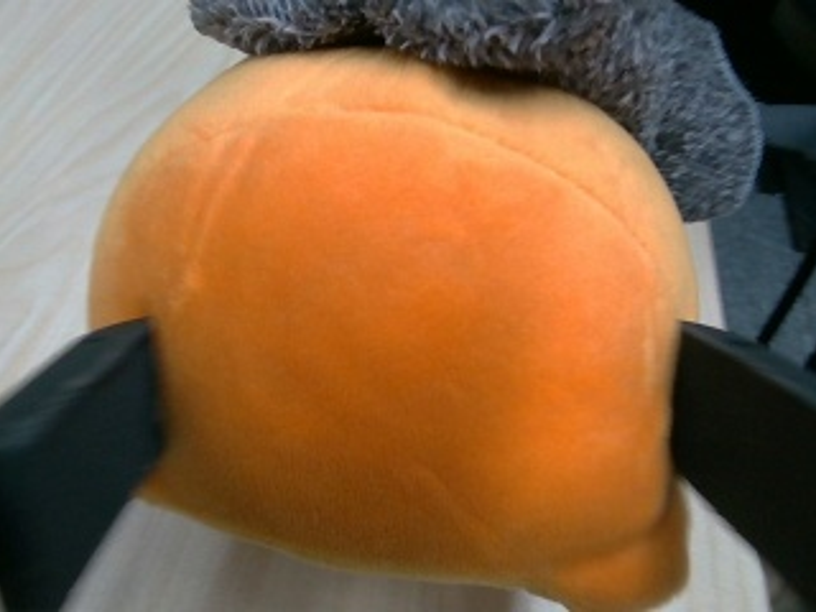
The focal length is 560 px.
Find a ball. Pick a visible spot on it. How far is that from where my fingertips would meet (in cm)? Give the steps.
Where the fingertips would meet: pixel (404, 342), depth ≈ 11.4 cm
Ball: pixel (391, 294), depth ≈ 7.4 cm
Forward = object depth - fingertip depth = 7.4 - 11.4 = -4.0 cm
Right of the fingertips ≈ -0.5 cm
Down from the fingertips ≈ -0.9 cm
Total distance = √(forward² + right² + down²) = √((-4.0)² + (-0.5)² + (-0.9)²) = 4.1 cm
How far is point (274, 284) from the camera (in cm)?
7.7
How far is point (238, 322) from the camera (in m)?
0.079
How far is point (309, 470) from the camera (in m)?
0.082
